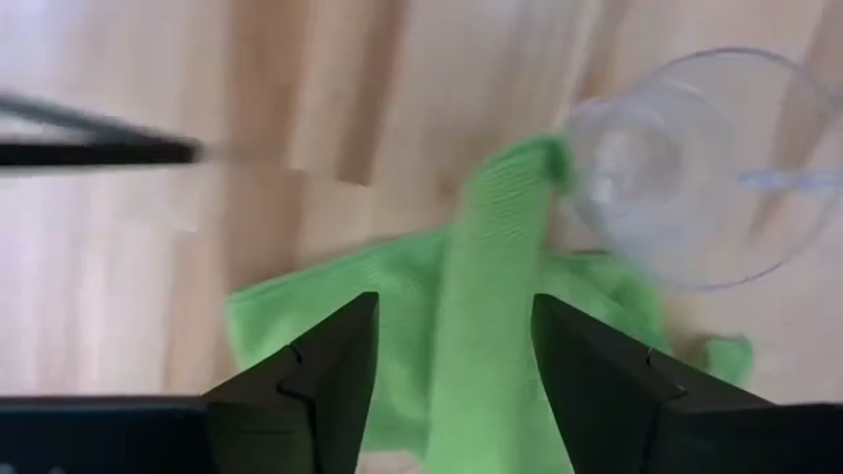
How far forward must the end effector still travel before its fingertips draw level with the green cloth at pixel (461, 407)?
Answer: 0.072 m
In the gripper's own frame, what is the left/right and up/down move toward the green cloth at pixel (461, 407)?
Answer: right 0.008 m, down 0.093 m
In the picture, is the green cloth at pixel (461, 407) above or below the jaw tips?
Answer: below
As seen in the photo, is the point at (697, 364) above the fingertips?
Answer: no
